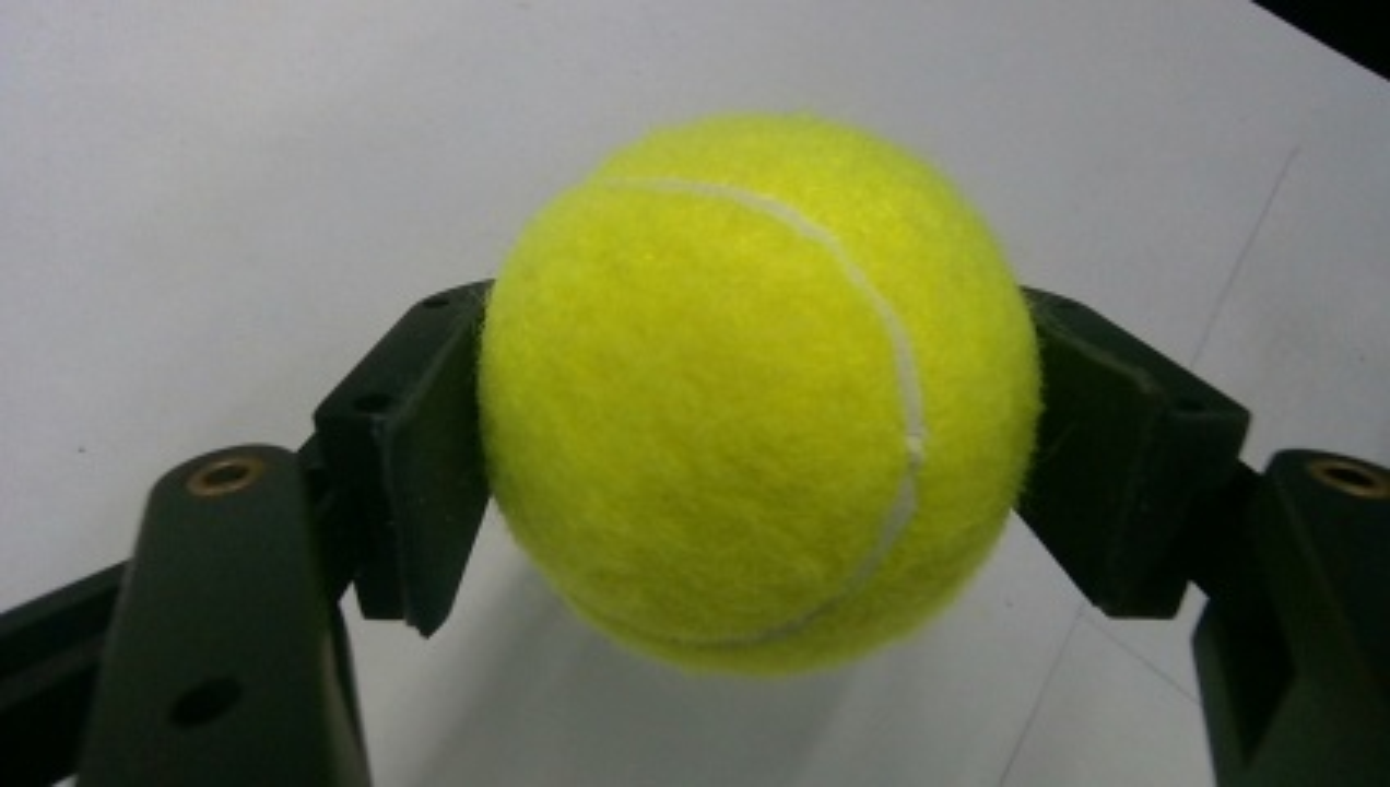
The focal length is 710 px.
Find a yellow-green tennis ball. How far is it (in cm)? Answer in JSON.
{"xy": [758, 382], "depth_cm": 7.2}
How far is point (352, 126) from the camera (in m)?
0.180
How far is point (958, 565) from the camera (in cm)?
8.2
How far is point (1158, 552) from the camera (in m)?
0.081
